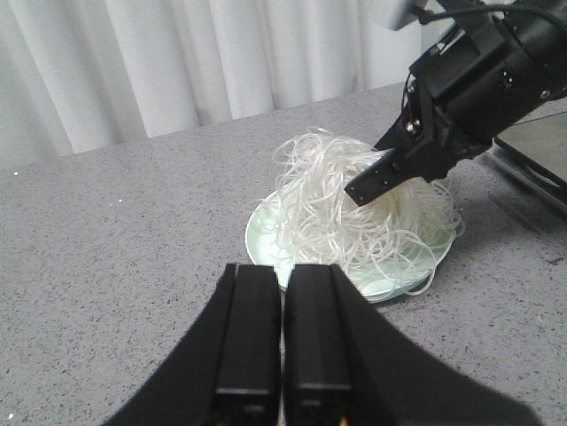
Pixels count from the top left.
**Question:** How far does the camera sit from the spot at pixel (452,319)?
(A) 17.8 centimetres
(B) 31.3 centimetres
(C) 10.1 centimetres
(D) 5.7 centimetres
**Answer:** B

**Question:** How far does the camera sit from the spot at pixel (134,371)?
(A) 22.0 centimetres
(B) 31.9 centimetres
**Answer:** B

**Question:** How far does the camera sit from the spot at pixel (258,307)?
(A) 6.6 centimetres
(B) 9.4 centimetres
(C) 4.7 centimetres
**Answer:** B

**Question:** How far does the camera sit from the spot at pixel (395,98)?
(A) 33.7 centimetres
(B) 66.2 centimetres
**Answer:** B

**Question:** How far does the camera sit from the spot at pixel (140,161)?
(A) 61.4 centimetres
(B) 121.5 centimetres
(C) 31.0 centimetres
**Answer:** A

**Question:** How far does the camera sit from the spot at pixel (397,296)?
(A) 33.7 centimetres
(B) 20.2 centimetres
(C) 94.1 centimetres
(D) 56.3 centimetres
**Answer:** A

